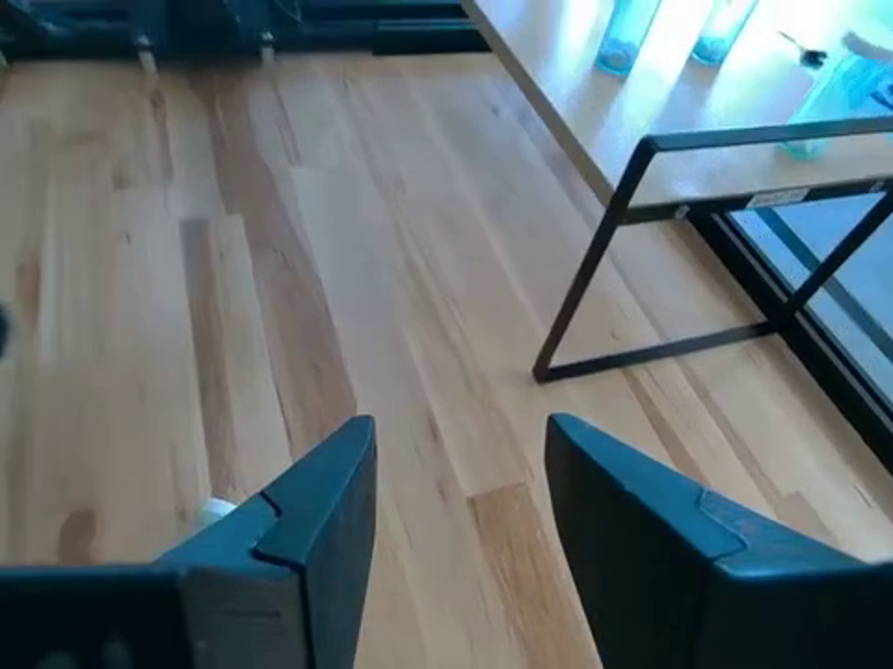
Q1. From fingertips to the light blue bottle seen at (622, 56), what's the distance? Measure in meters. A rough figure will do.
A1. 0.31

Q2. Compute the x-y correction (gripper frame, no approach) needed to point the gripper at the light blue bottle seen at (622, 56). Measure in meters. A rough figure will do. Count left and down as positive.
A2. (-0.11, -0.08)

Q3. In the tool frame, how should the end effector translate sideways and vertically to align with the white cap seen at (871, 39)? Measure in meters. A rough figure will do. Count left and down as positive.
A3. (-0.20, -0.09)

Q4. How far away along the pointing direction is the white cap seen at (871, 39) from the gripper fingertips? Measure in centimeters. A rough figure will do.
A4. 21

